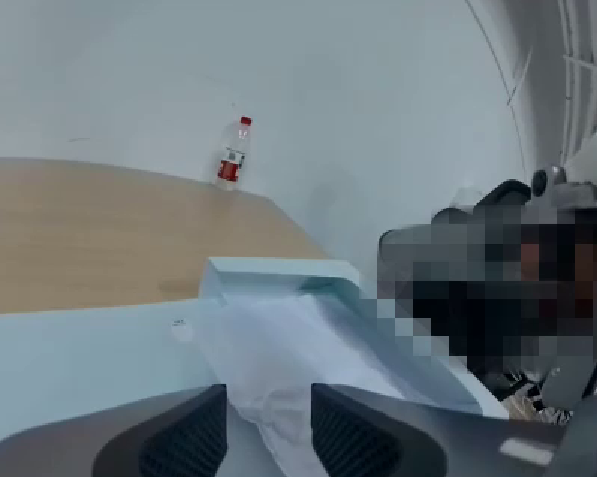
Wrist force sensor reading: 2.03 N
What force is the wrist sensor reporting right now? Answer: The wrist force sensor reads 2.03 N.
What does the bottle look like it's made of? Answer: It looks like clear plastic.
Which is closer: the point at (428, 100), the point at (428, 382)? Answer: The point at (428, 382)
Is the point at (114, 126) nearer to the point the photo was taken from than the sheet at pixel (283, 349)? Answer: No
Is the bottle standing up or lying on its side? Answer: The bottle is standing upright.
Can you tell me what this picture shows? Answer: A pair of black gripper fingers reaches toward a pale blue box-like object with white material in it, with a wooden-looking tabletop and a bottle behind it and a pixelated area on the right.
